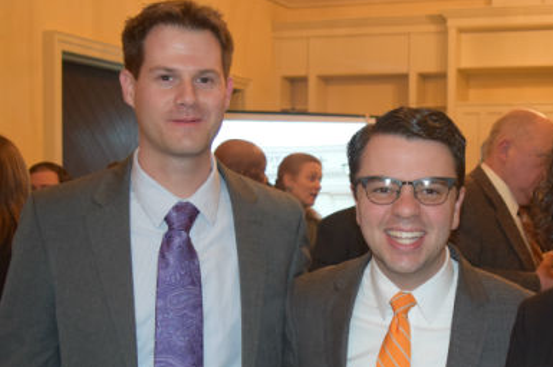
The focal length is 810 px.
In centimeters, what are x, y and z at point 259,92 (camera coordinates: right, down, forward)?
(-17, -95, 876)

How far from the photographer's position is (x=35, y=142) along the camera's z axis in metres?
5.71

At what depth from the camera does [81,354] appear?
1.65m

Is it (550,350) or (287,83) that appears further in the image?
(287,83)

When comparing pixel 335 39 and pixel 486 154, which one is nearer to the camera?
pixel 486 154

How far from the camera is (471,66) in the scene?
8.30 meters

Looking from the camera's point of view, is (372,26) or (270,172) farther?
(372,26)

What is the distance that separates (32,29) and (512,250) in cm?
375

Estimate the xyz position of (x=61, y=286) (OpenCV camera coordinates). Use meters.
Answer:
(-0.43, 0.21, 1.69)

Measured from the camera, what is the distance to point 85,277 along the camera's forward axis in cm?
169

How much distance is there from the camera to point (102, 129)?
6.55 m

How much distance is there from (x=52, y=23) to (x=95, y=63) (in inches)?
20.6

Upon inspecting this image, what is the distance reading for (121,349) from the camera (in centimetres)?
164

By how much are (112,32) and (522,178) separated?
385cm

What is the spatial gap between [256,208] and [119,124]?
5042mm

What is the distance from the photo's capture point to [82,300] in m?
1.67

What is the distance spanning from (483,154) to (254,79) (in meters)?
5.02

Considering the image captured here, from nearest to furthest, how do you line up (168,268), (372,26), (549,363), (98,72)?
(549,363)
(168,268)
(98,72)
(372,26)

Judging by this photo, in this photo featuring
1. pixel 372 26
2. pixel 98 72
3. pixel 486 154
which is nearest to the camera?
pixel 486 154

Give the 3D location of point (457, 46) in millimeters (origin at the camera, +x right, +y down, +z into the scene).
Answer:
(1852, -1401, 8308)

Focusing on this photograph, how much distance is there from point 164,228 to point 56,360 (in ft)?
1.14

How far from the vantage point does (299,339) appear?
1712 mm

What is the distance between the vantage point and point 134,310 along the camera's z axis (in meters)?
1.67
